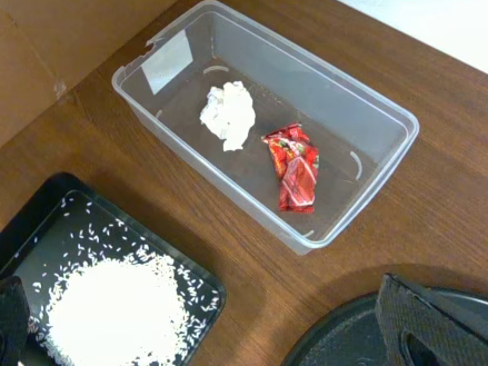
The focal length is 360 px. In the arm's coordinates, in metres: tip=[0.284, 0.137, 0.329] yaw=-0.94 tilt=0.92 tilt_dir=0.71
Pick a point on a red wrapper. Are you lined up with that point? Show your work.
Red wrapper: pixel (295, 154)
Going straight down, the gripper lands at: (237, 333)
Error right in the picture: about 0.076 m
Error up in the picture: about 0.198 m
Picture right, in the arm's axes = (cos(yaw), sin(yaw)) = (cos(-0.94), sin(-0.94)) = (0.590, -0.808)
Picture up, in the arm's axes = (-sin(yaw), cos(yaw)) = (0.808, 0.590)
Move = error right * picture right + error up * picture up = 0.076 * (0.590, -0.808) + 0.198 * (0.808, 0.590) = (0.205, 0.055) m
New position = tip + move = (0.284, 0.137) + (0.205, 0.055) = (0.489, 0.192) m
Length of the move = sqrt(0.205^2 + 0.055^2) = 0.212 m
Lined up (within 0.02 m)? 0.212 >= 0.02, so no
